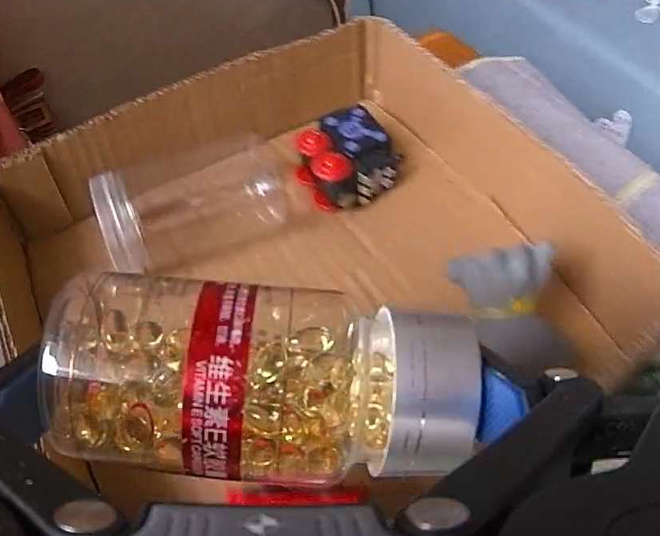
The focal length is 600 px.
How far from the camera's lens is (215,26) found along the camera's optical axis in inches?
42.98

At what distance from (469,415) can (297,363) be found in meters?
0.036

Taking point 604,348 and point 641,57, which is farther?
point 641,57

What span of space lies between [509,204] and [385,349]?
0.688ft

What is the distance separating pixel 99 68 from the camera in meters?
1.001

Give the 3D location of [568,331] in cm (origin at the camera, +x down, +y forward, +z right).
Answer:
(3.2, 27.2, 11.5)

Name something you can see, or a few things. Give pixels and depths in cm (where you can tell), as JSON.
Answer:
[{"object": "clear capsule bottle", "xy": [220, 374]}, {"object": "open cardboard box", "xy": [430, 76], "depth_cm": 31.8}, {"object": "clear jar", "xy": [188, 197]}]

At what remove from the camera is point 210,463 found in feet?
0.368

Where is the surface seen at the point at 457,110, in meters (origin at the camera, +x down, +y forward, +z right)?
(-0.083, 0.309, 0.070)

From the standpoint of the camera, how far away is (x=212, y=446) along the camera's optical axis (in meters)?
0.110

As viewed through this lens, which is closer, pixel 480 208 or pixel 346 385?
pixel 346 385

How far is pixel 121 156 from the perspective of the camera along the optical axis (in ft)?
1.012

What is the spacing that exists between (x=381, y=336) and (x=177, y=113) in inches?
9.12

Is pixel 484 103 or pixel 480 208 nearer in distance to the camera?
pixel 484 103

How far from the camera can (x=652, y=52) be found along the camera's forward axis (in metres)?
0.628

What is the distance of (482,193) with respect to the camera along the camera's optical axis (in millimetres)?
324

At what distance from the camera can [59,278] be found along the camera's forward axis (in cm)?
29.7

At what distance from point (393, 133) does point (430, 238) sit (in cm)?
8.5
